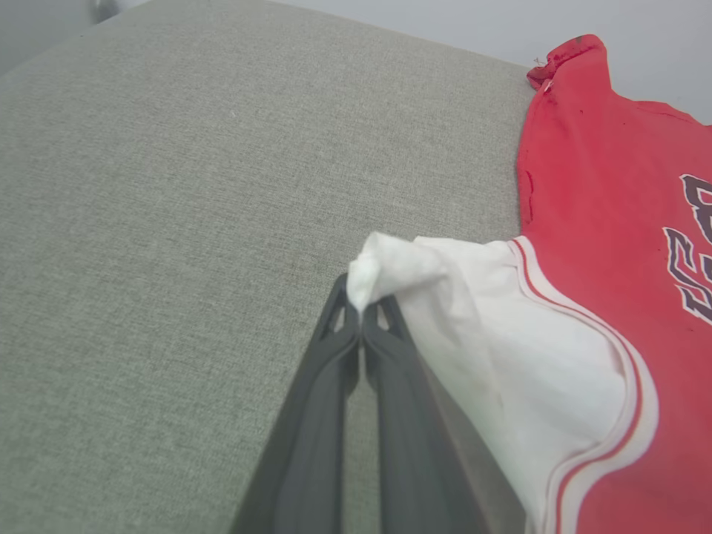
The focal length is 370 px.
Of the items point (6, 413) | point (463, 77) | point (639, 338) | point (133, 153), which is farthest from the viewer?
point (463, 77)

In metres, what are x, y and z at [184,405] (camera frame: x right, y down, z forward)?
(-0.069, 0.055, 0.149)

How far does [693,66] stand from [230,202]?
26.78 inches

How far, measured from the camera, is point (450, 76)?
0.325 m

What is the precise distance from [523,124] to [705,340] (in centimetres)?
19.7

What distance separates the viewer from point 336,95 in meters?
0.274

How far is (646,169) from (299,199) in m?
0.272

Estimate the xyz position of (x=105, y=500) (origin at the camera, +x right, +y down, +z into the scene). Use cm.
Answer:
(-8.7, 8.1, 12.8)

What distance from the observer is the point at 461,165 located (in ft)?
0.788

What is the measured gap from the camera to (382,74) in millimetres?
306

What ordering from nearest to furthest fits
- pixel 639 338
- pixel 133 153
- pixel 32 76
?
pixel 639 338
pixel 133 153
pixel 32 76

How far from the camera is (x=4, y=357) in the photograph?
153mm

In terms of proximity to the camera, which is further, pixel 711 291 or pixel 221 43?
pixel 221 43

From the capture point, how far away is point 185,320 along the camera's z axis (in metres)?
0.166

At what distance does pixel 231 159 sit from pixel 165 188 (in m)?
0.041

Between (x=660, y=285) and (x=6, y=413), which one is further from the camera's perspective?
(x=660, y=285)

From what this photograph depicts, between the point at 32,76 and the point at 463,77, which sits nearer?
the point at 32,76

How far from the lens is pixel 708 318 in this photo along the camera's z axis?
7.31 inches

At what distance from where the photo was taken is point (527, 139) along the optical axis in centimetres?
26.3

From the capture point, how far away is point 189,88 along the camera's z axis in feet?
0.860

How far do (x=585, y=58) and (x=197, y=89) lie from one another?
339 mm

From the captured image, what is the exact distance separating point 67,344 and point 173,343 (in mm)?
44

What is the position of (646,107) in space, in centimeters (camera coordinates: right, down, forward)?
(31.0, -17.1, 35.4)
